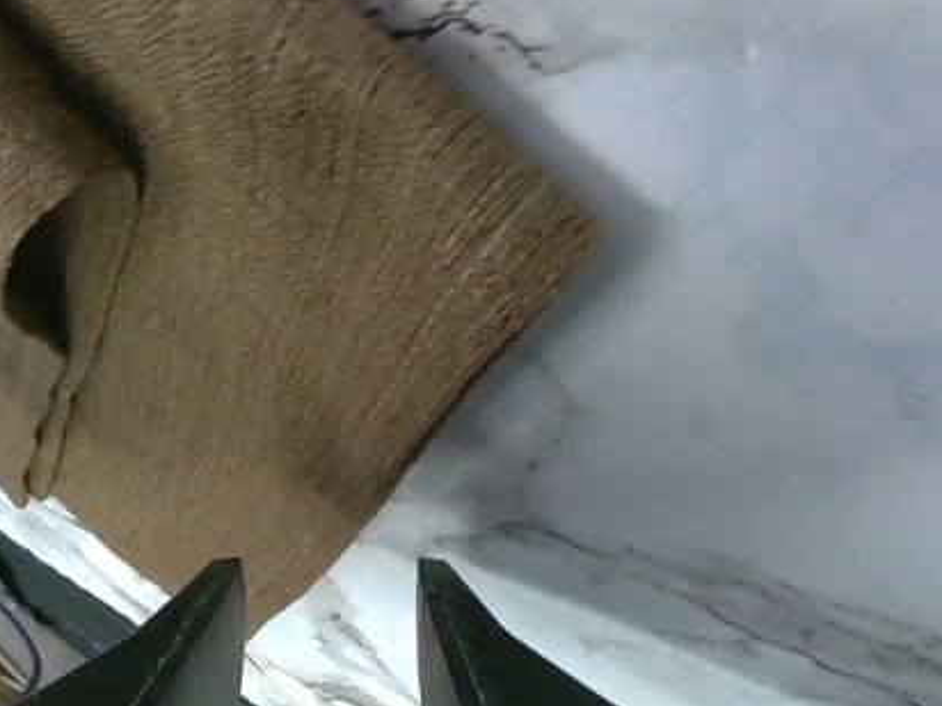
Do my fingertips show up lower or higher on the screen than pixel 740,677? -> higher
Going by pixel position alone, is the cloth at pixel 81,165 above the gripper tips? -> yes
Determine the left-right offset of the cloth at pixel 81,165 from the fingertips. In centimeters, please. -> left by 3.0
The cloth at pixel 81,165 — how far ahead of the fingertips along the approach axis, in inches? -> 0.9
